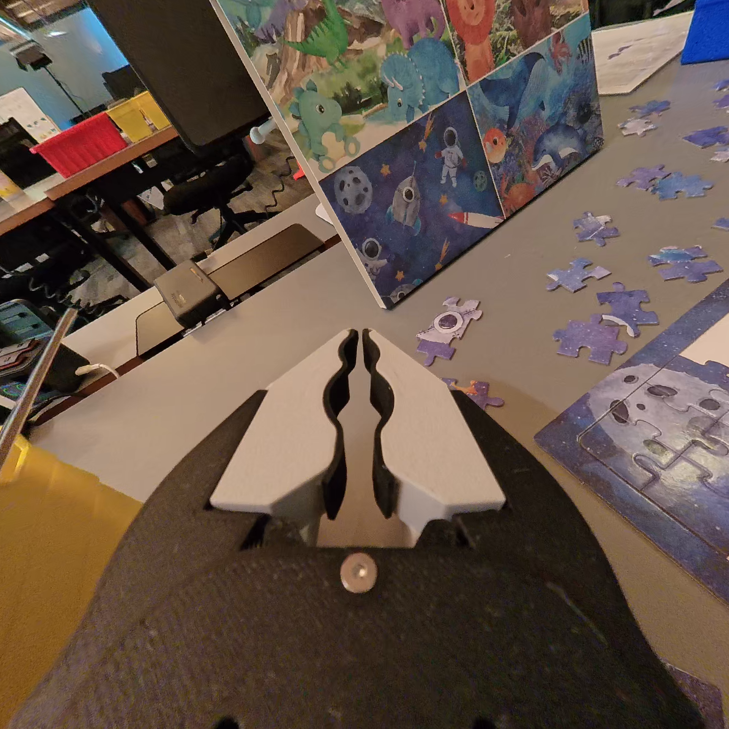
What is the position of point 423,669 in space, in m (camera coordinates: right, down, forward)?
(0.008, 0.041, 0.041)

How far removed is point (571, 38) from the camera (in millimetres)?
273

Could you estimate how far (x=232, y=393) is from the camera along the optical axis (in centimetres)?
26.6

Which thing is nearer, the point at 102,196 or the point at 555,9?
the point at 555,9

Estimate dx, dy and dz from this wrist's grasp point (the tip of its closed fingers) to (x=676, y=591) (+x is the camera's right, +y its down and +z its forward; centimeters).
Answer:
(12.2, 10.4, -3.3)

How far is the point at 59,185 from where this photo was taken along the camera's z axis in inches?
42.95

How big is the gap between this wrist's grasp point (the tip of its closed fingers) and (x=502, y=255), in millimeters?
188

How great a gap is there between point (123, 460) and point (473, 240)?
1.188 ft

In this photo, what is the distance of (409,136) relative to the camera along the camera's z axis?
9.33 inches

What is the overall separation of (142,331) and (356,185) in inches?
12.79

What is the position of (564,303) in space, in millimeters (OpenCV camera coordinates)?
(144, -44, 220)

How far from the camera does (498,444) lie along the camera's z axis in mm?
78

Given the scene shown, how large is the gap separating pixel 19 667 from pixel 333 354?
0.15 metres

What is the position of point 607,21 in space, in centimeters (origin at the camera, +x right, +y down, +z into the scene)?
(119.0, -167.6, 149.6)

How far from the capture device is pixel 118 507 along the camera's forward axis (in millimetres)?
181

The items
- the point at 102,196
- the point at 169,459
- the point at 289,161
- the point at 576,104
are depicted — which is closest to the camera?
the point at 169,459

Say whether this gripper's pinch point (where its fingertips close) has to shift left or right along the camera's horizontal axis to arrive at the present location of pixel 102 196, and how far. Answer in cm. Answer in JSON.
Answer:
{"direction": "left", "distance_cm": 108.6}

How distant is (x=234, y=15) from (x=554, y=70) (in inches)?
10.68

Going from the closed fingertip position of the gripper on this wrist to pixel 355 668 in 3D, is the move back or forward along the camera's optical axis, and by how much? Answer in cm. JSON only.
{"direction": "back", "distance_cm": 11.2}

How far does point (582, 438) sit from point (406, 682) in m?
0.17

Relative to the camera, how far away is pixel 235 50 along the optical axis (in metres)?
0.20

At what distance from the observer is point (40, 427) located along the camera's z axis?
0.32 m

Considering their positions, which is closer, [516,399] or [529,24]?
[516,399]

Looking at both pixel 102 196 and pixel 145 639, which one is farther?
pixel 102 196

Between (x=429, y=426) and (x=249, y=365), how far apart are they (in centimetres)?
23.5

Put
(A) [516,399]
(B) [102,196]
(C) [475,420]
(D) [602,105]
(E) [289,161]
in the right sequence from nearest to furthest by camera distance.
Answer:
(C) [475,420], (A) [516,399], (D) [602,105], (B) [102,196], (E) [289,161]

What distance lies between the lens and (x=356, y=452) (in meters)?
0.20
